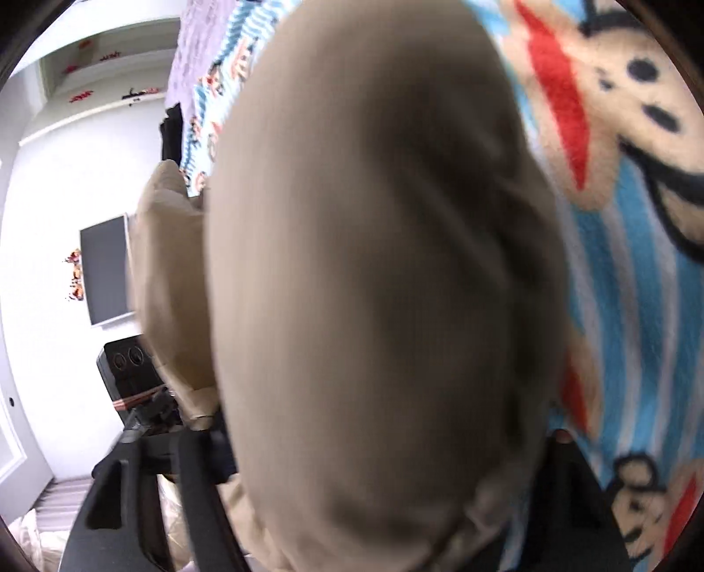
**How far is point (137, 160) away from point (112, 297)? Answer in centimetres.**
107.2

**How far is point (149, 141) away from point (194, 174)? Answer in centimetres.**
193.2

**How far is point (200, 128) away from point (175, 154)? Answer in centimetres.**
37.1

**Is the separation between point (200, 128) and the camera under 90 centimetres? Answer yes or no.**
yes

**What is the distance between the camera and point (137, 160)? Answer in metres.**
1.428

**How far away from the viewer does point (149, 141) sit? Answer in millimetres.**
1468

